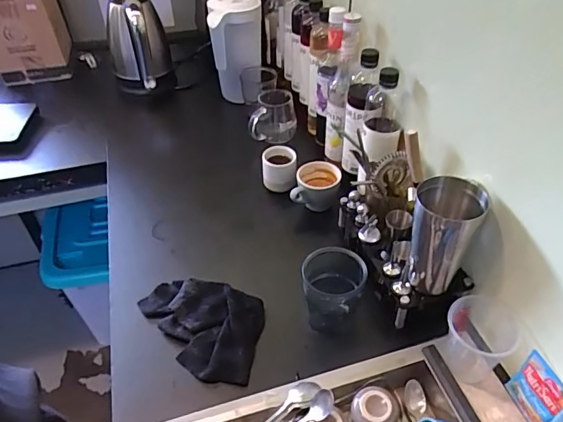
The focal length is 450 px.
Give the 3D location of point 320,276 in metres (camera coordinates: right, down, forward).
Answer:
(0.059, 0.099, 0.680)

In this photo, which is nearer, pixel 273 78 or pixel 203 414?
pixel 203 414

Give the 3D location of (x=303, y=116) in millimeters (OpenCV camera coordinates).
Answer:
(54, -235, 1120)

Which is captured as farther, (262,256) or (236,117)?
(236,117)

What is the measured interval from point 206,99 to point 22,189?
20.48 inches

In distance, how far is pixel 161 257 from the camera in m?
0.81

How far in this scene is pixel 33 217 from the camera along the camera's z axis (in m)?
1.57

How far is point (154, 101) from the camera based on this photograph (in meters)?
1.20

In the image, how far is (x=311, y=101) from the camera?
1.04 meters

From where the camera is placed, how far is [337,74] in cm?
86.6

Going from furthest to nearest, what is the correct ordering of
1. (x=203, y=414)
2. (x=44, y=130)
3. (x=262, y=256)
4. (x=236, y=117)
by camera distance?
(x=236, y=117)
(x=44, y=130)
(x=262, y=256)
(x=203, y=414)

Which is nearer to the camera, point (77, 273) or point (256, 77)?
point (256, 77)

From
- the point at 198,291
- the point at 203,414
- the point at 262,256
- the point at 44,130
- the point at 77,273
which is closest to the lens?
the point at 203,414

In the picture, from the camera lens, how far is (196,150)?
1090 mm

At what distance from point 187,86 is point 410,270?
89.8 cm

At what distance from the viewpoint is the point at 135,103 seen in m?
1.25

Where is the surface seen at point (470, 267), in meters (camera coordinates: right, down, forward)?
(0.270, 0.080, 0.631)

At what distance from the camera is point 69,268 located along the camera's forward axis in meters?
1.39

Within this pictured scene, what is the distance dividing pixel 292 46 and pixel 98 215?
35.30 inches

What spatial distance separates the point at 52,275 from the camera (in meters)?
1.36

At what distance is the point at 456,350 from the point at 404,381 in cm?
8.8

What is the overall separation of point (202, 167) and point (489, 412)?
29.15 inches

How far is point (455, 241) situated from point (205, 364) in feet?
1.23
